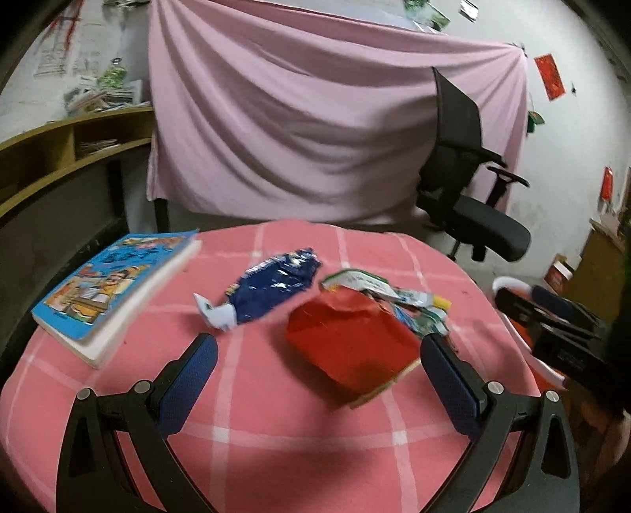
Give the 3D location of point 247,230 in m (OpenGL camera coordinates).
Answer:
(-0.091, 0.047, -0.310)

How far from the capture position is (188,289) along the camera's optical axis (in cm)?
20.6

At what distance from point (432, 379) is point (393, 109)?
104.2cm

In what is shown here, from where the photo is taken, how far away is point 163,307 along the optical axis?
180 mm

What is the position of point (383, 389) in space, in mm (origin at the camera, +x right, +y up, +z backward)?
(36, -66, -114)

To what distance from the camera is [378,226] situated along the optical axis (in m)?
1.180

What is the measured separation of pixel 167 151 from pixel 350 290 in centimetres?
95.4

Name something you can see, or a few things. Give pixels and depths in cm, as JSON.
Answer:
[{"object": "comic book", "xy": [114, 287], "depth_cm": 16.2}, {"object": "pink checked tablecloth", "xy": [299, 425], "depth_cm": 12.0}]

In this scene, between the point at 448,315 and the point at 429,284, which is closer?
the point at 448,315

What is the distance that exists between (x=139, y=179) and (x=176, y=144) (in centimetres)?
35.5

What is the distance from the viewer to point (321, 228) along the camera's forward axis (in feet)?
1.091

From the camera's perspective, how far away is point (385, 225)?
1.175 m

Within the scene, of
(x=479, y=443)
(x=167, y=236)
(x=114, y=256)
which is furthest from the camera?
(x=167, y=236)

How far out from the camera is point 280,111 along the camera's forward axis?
2.522 ft

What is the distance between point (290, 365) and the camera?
15.7 cm

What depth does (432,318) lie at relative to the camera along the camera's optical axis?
0.671 ft

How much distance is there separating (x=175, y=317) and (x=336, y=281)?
15.2cm

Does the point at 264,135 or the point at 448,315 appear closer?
the point at 448,315
